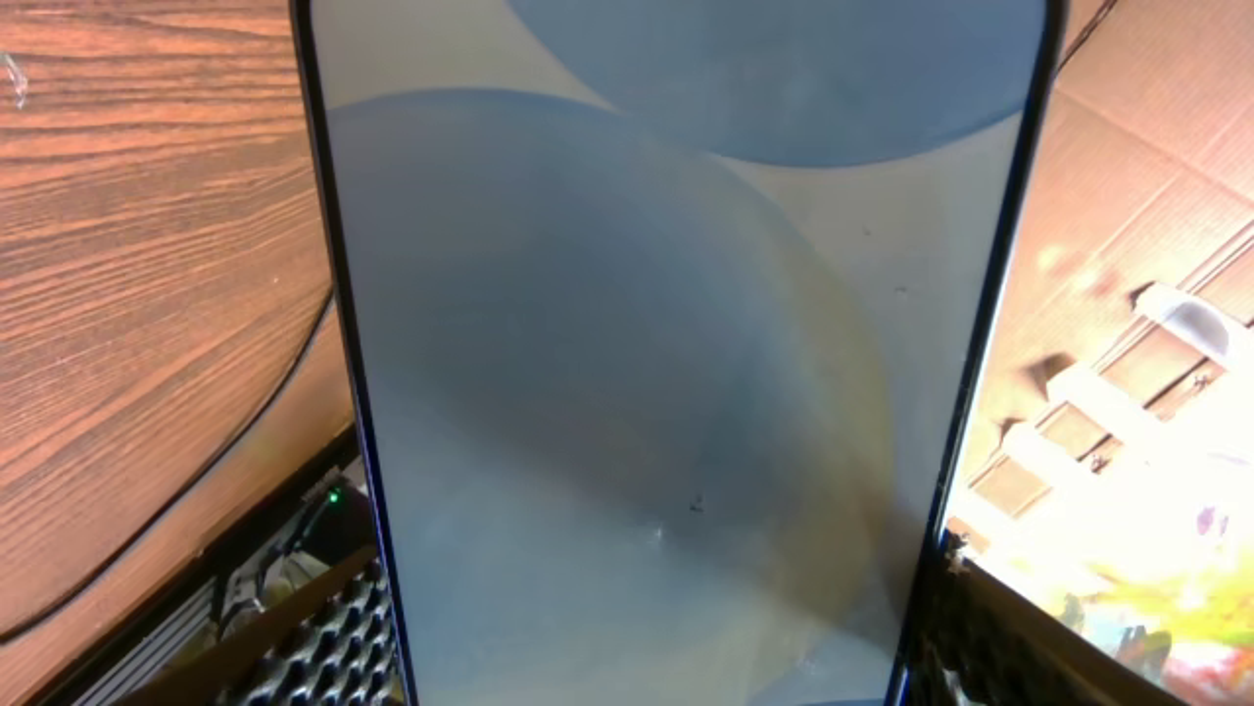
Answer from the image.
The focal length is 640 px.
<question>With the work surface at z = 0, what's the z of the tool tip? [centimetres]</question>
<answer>20 centimeters</answer>
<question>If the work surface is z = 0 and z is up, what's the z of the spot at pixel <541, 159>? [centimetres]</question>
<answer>17 centimeters</answer>
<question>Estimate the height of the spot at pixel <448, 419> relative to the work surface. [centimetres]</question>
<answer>17 centimeters</answer>
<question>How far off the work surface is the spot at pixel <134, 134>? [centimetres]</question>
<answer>0 centimeters</answer>
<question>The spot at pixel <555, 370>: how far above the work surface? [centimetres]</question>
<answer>18 centimeters</answer>
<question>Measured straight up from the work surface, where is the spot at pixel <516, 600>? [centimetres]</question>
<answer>19 centimeters</answer>
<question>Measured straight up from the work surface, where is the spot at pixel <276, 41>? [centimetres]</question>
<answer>0 centimeters</answer>
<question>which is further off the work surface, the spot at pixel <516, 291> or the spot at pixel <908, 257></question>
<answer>the spot at pixel <908, 257></answer>
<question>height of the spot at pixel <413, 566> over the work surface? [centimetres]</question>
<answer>18 centimeters</answer>
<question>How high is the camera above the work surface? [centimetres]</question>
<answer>19 centimeters</answer>
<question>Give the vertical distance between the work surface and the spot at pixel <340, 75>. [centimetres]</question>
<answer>15 centimeters</answer>
